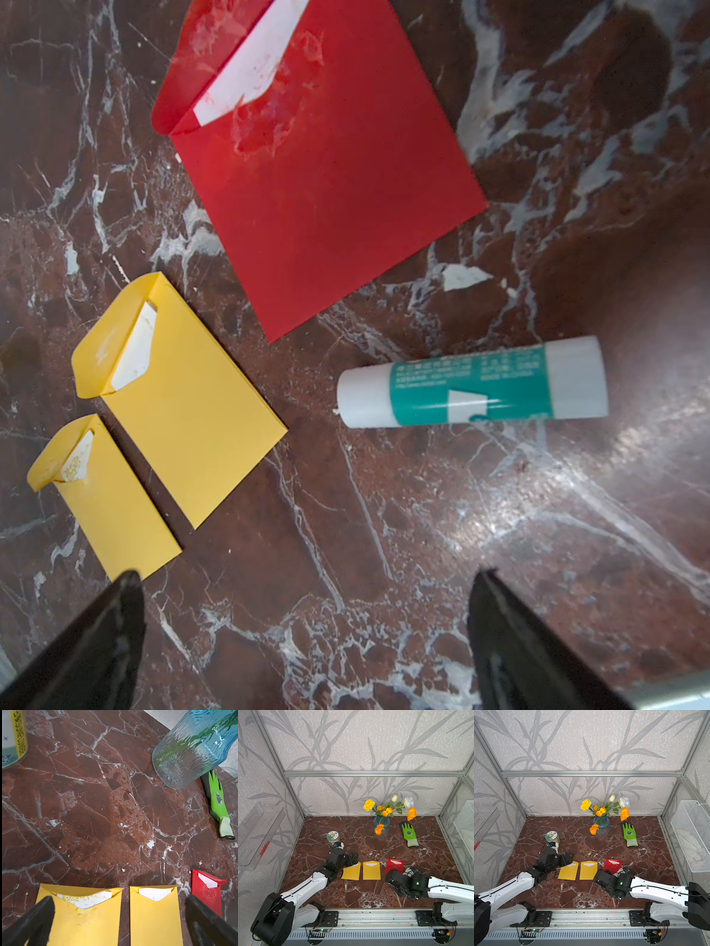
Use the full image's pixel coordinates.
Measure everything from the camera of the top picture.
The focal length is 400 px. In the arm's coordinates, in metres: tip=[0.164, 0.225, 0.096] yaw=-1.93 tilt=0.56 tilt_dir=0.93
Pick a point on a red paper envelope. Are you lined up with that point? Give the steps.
Red paper envelope: at (321, 185)
Going straight down, the gripper lands at: (418, 424)
Error right in the picture ≈ -0.049 m
Error up in the picture ≈ 0.091 m
Picture right, in the arm's axes = (cos(yaw), sin(yaw)) = (cos(-1.93), sin(-1.93)) = (-0.352, -0.936)
Picture up, in the arm's axes = (-sin(yaw), cos(yaw)) = (0.936, -0.352)
Move = error right × picture right + error up × picture up = -0.049 × (-0.352, -0.936) + 0.091 × (0.936, -0.352) = (0.102, 0.014) m
Goal = tip + move = (0.164, 0.225) + (0.102, 0.014) = (0.266, 0.239) m
Length of the move = √(0.102² + 0.014²) = 0.103 m
Lined up (within 0.02 m)? 0.103 ≥ 0.02, so no
